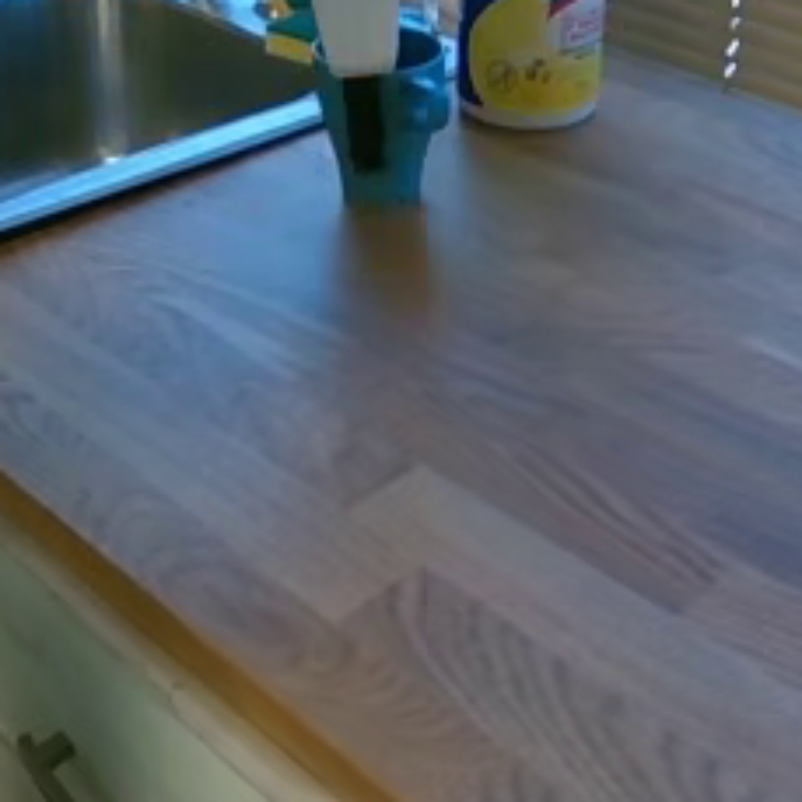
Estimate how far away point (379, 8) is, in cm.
70.6
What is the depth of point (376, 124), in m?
0.822
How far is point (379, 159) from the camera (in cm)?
83.9
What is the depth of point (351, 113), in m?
0.814
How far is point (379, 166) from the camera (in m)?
0.843
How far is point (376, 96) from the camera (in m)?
0.808
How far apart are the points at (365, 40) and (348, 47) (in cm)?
1.0
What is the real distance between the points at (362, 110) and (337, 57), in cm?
9.9
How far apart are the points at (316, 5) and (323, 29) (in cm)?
1.3
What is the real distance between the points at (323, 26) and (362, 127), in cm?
12.1
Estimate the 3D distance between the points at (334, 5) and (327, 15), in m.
0.006
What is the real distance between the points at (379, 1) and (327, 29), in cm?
3.1
